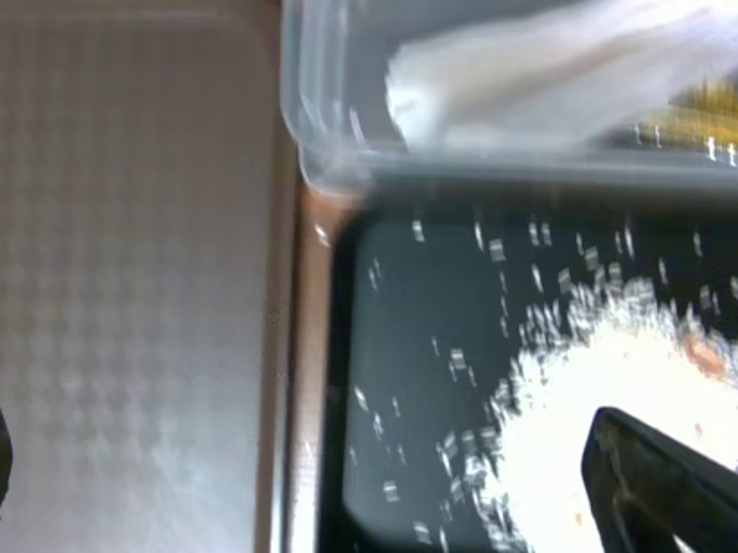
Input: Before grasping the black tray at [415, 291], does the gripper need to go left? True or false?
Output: false
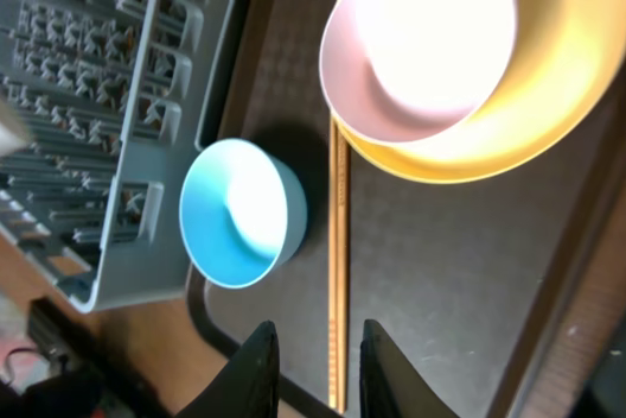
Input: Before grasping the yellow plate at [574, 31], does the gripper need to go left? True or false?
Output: false
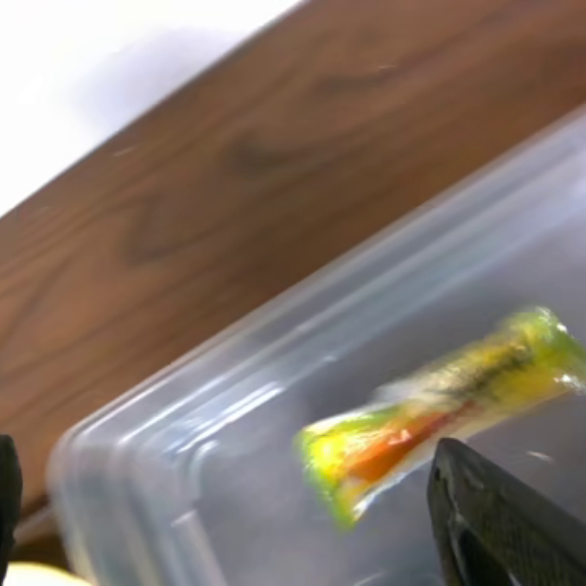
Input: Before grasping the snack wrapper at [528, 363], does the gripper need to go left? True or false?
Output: false
